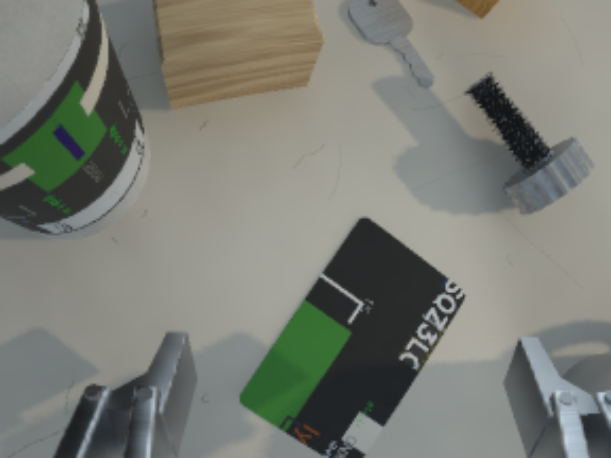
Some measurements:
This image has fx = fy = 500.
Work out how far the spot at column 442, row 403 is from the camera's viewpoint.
Maybe 18.8 cm.

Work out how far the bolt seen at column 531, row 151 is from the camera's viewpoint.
Maybe 18.7 cm.

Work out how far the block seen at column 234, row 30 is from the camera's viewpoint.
Maybe 15.9 cm.

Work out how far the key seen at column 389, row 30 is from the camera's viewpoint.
Maybe 20.9 cm.

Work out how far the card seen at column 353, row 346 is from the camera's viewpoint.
Maybe 18.6 cm.

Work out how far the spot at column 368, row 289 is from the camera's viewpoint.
Maybe 19.0 cm.

